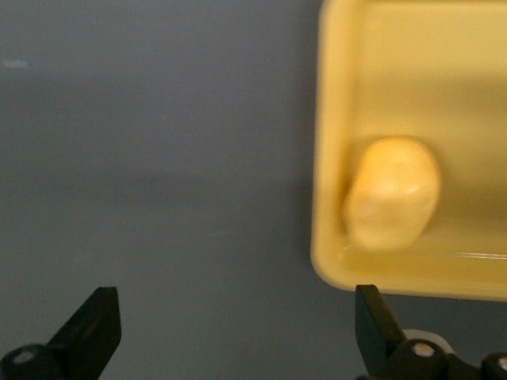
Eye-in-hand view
Prompt: With the camera held level facing south, which way from centre lies the potato, east or west?
Response: west

Prompt: In which direction, right or left, would the potato travel across the frame if it were taken away from the middle?
Response: right

